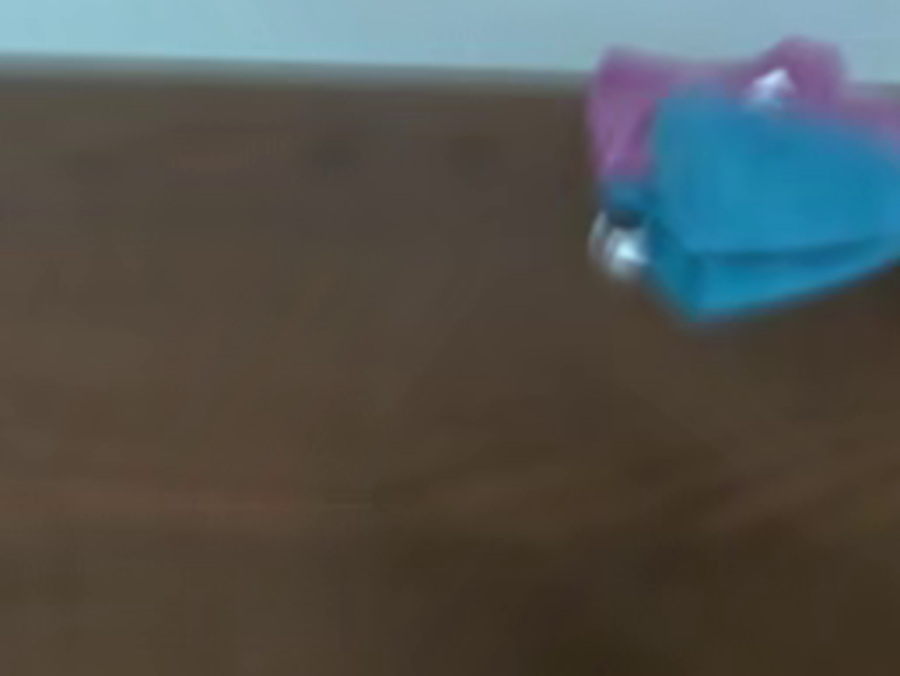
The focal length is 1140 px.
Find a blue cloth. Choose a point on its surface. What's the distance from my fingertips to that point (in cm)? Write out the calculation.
Where the fingertips would meet: at (376, 637), depth: about 9.5 cm
Blue cloth: at (782, 204), depth: about 58.6 cm
Forward = object depth - fingertip depth = 58.6 - 9.5 = 49.1 cm
Right of the fingertips: about 20.9 cm
Down from the fingertips: about -4.2 cm
Total distance = sqrt(forward^2 + right^2 + down^2) = sqrt(49.1^2 + 20.9^2 + (-4.2)^2) = 53.5 cm
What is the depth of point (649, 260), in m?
0.615
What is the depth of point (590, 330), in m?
0.577
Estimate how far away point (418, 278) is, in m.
0.601
